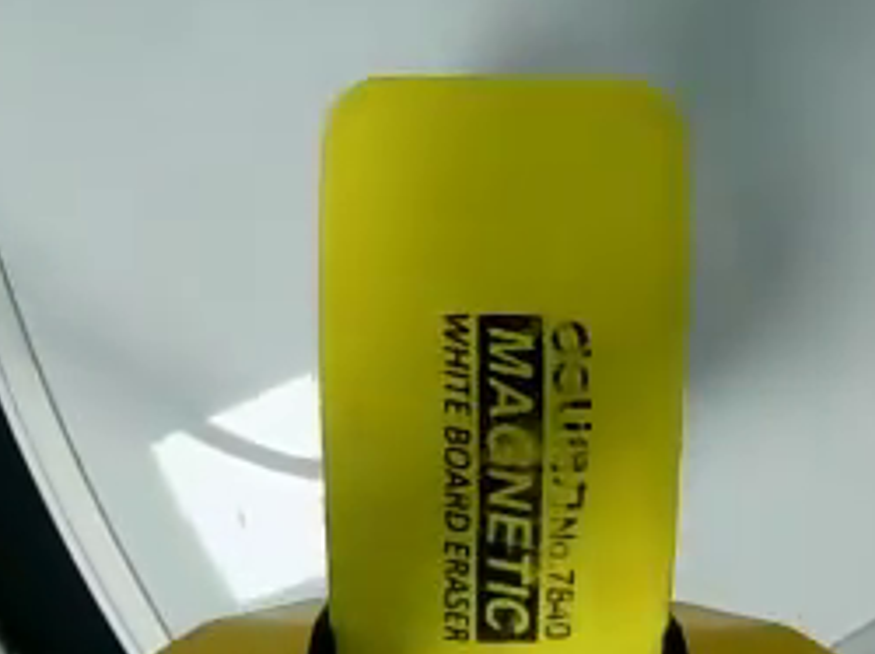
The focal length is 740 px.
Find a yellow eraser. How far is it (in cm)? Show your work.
Position in the image: (505, 215)
Edge pixels: (326, 441), (676, 447)
Span in the image = √((676 − 326)² + (447 − 441)²) = 350 px
Actual span ≈ 4.5 cm
Distance from the camera = focal length × actual span ÷ span in the image = 740 × 4.5 ÷ 350 = 9.5 cm
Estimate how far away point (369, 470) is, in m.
0.088
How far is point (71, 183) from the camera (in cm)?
17.3
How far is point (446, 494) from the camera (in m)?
0.091
